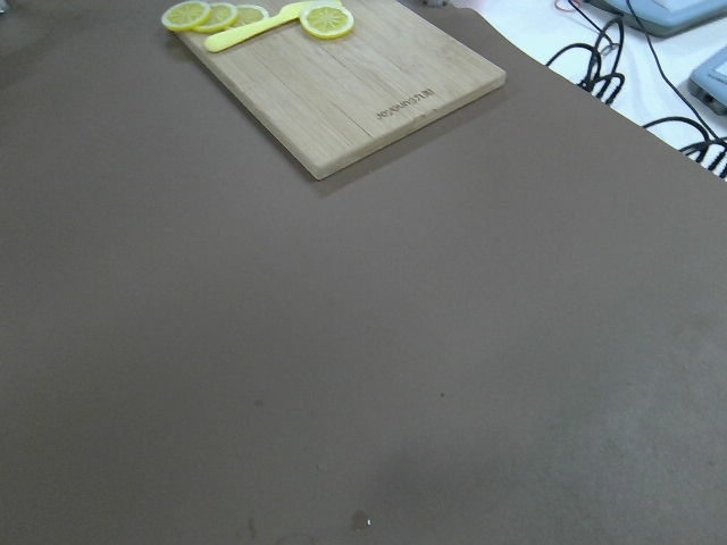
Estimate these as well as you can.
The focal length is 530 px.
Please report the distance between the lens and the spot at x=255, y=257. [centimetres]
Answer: 42.9 cm.
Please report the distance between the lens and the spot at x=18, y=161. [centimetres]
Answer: 49.4 cm.
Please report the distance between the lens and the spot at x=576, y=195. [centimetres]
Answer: 46.8 cm.
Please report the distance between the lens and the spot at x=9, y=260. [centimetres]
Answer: 42.7 cm.
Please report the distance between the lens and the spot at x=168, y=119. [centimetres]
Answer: 52.9 cm.
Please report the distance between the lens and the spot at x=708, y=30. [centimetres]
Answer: 80.3 cm.
